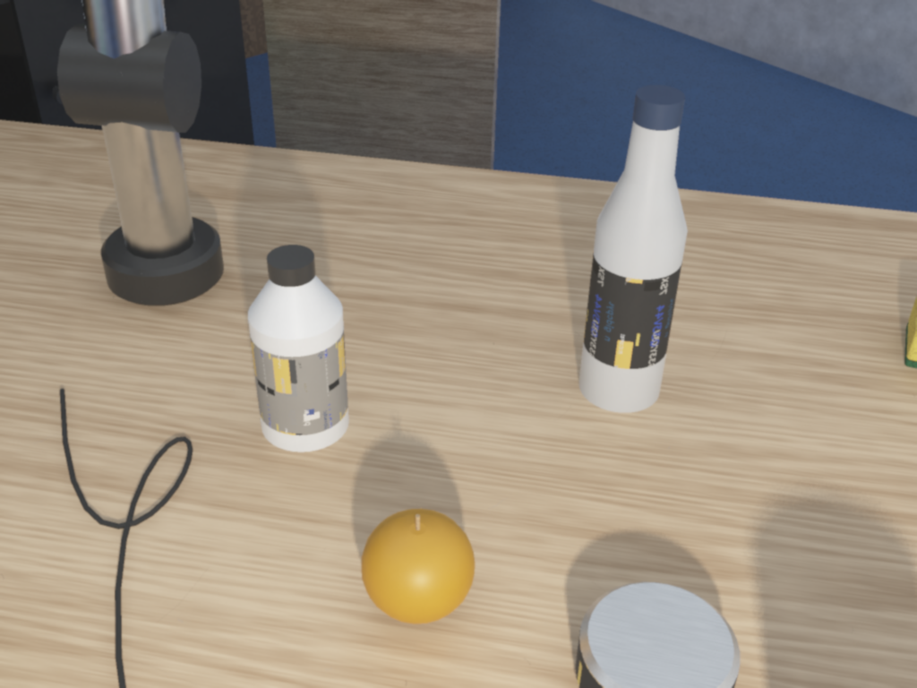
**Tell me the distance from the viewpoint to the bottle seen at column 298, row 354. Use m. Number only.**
0.675

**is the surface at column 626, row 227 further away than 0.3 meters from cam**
Yes

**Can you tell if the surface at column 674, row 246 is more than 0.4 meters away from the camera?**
Yes

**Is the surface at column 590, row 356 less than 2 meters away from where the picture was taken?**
Yes

